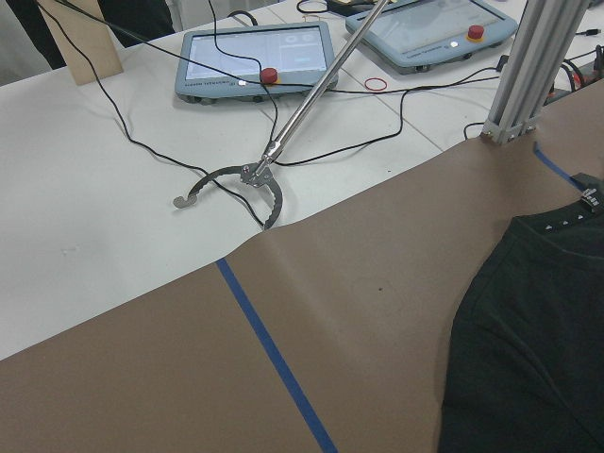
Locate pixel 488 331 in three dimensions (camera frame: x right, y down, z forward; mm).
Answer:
(165, 91, 389)

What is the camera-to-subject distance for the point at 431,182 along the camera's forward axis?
0.51 metres

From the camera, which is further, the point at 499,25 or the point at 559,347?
the point at 499,25

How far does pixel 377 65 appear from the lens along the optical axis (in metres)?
0.86

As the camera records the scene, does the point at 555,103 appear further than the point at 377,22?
No

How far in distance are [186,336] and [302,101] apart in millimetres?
522

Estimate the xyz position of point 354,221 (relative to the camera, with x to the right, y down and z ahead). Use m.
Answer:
(0.057, -0.008, 0.480)

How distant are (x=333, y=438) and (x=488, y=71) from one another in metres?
0.76

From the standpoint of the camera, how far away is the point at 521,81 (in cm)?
48.0

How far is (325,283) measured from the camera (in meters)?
0.43

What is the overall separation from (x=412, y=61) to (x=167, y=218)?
1.742ft

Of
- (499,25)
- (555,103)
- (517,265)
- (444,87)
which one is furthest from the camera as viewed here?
(499,25)

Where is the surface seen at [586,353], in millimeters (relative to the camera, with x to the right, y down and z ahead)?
(245, 107, 377)

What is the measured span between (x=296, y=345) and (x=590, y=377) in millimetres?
247

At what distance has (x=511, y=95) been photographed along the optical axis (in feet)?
1.64

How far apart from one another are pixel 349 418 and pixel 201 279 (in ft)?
0.63

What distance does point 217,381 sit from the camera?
0.37m

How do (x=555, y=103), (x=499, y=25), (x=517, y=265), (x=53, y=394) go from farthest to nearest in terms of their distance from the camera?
(x=499, y=25) → (x=555, y=103) → (x=517, y=265) → (x=53, y=394)

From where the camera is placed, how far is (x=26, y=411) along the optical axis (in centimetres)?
36.2

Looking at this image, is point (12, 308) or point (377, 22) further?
point (377, 22)

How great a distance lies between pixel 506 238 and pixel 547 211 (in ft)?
0.23

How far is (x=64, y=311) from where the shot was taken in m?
0.54

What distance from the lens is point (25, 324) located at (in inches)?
20.90
